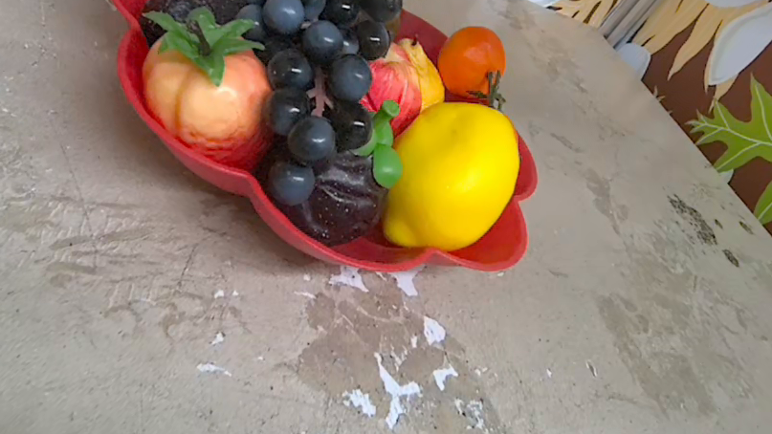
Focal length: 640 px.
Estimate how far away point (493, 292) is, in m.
0.371
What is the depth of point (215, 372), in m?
0.247
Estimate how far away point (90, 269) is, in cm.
24.8
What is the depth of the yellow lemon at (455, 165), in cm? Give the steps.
Physical span ≈ 7.0 cm
Endpoints: (443, 251), (464, 103)
Span in pixels = √((464 − 443)² + (251 − 103)²) = 149 px
Depth = focal length × physical span ÷ span in pixels = 640 × 7.0 ÷ 149 = 30.1 cm
